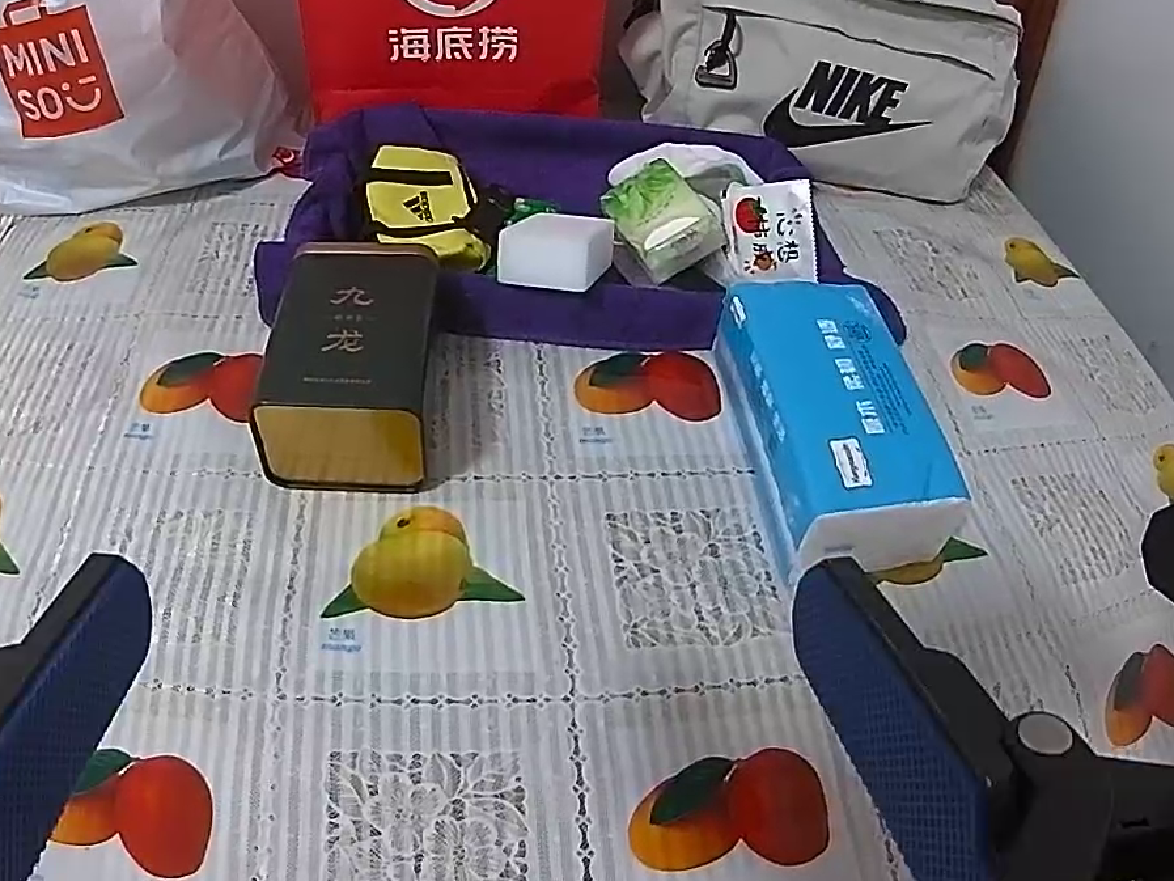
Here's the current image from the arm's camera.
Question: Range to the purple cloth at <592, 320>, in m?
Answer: About 0.454 meters.

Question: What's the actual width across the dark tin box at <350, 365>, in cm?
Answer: 7.7 centimeters, roughly.

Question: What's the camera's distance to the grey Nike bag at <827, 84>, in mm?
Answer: Close to 560 millimeters.

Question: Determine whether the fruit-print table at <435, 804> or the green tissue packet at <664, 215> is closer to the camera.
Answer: Should be the fruit-print table.

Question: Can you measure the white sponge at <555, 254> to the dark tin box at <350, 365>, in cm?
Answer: About 13.1 centimeters, straight-line.

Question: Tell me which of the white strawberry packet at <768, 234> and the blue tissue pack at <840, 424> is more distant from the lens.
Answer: the white strawberry packet

